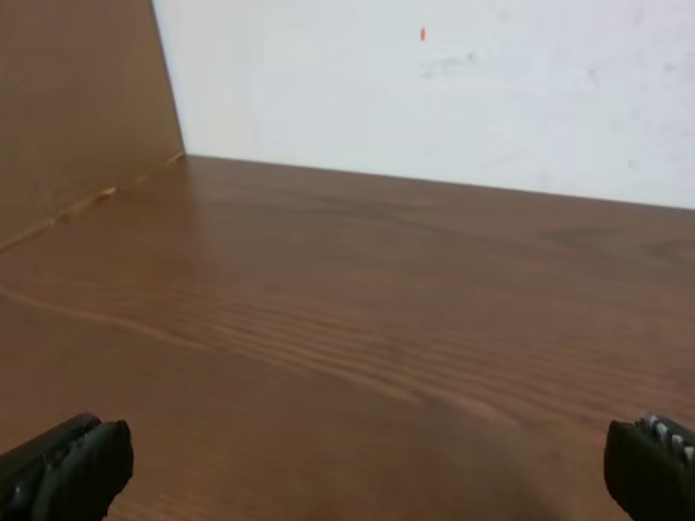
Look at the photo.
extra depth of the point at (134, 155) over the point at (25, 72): 14.5 cm
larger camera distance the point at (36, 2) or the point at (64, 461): The point at (36, 2)
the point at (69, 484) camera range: 8.5 cm
